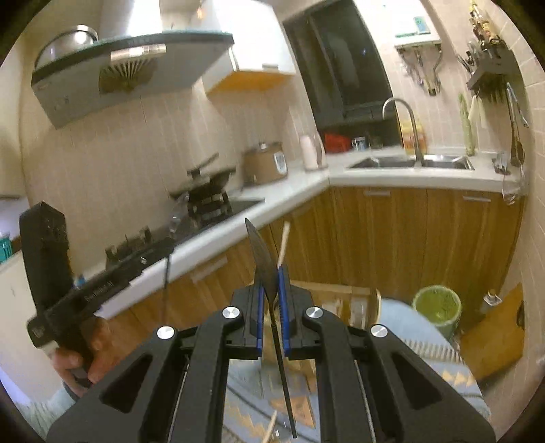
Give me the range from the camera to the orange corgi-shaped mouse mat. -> I don't see the orange corgi-shaped mouse mat anywhere in the frame.
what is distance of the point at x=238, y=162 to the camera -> I'd say 135.8 cm.
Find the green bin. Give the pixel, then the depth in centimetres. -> x=438, y=307, 79.0 cm
